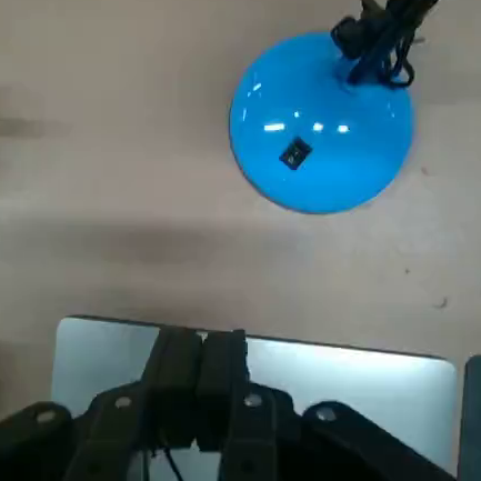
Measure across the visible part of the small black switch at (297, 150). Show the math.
Real size ≈ 2.1 cm
Opposite edges: (285, 165), (305, 142)
Size in the image = sqrt((305 - 285)^2 + (165 - 142)^2) = 30 px
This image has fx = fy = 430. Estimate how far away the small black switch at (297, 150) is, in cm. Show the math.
Depth = focal length * real size / size in the image = 430 * 2.1 / 30 = 30.1 cm
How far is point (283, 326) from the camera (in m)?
0.333
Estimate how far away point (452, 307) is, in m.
0.329
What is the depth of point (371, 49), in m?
0.263
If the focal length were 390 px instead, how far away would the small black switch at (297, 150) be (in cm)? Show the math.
Depth = focal length * real size / size in the image = 390 * 2.1 / 30 = 27.3 cm
